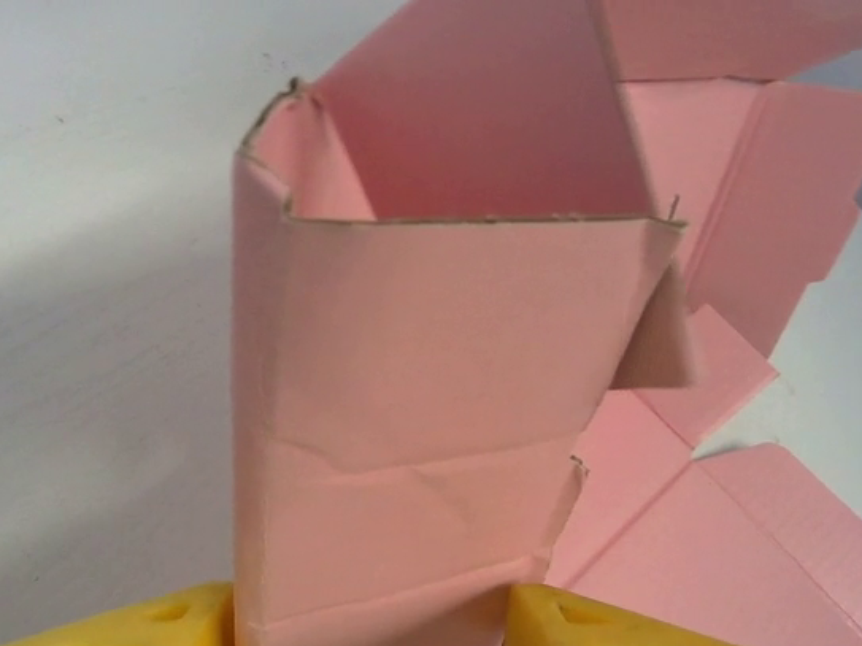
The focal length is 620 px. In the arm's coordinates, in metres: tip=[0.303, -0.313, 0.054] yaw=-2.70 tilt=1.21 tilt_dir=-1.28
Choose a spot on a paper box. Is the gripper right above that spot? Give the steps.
Paper box: at (454, 245)
Going straight down, the gripper lands at: (376, 611)
Offset right in the image ≈ -0.015 m (as if seen from straight overhead; perspective puts the point's pixel right of the landing spot)
Offset up in the image ≈ 0.010 m
Image right, in the arm's axes = (cos(yaw), sin(yaw)) = (cos(-2.70), sin(-2.70)) = (-0.904, -0.427)
Image up, in the arm's axes = (-sin(yaw), cos(yaw)) = (0.427, -0.904)
Move = offset right × image right + offset up × image up = -0.015 × (-0.904, -0.427) + 0.010 × (0.427, -0.904) = (0.018, -0.003) m
Goal = tip + move = (0.303, -0.313) + (0.018, -0.003) = (0.321, -0.316) m
Length of the move = √(0.018² + (-0.003)²) = 0.018 m
Lined up (within 0.02 m)? 0.018 < 0.02, so yes
